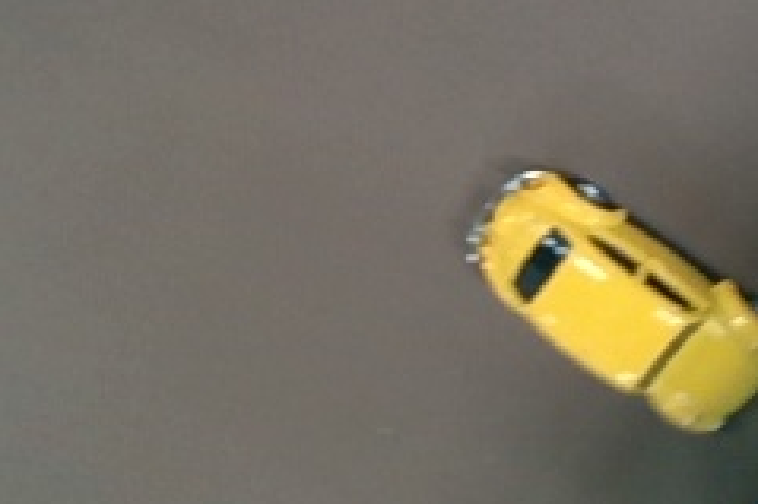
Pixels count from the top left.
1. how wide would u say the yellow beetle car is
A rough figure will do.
48 mm
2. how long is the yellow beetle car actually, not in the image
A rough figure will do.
106 mm
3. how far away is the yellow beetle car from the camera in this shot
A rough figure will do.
386 mm
